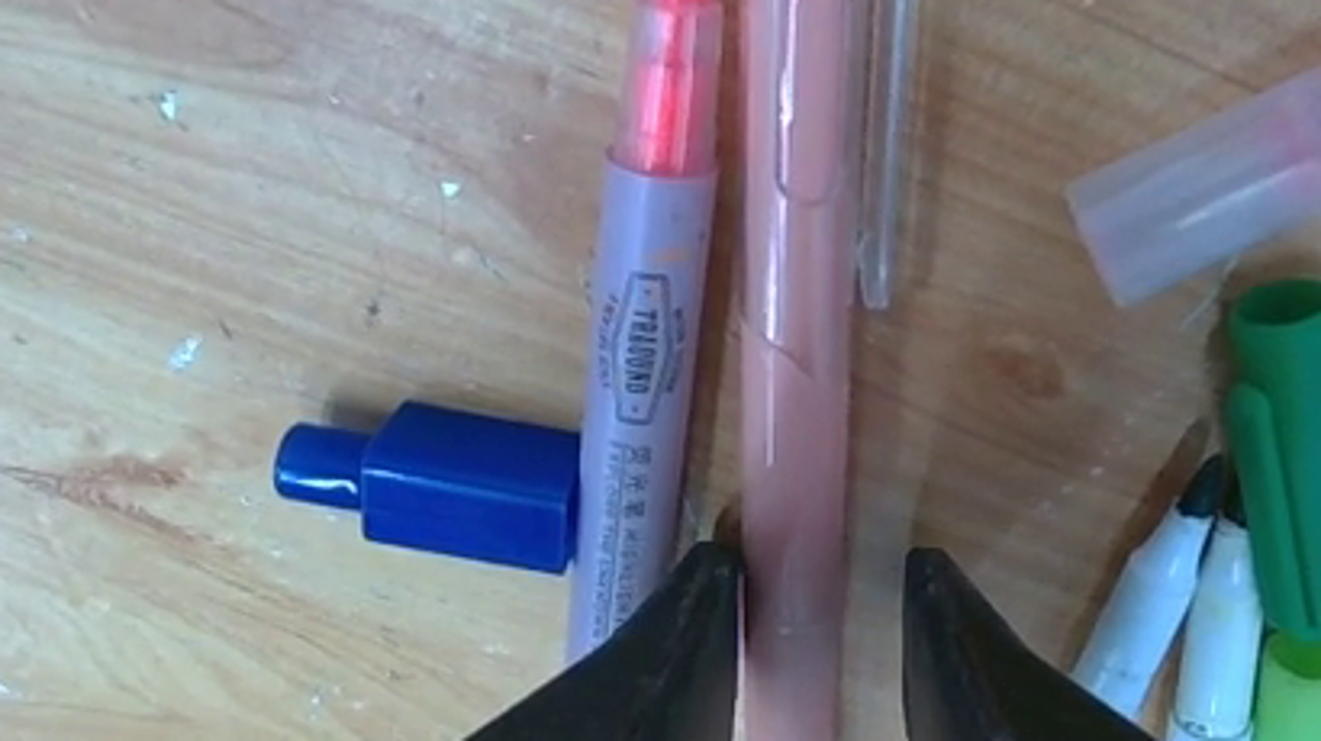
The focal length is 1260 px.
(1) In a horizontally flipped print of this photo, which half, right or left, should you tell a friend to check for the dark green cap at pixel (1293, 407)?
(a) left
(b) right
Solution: (a) left
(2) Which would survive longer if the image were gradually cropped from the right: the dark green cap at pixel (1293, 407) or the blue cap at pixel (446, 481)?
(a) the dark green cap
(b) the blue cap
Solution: (b) the blue cap
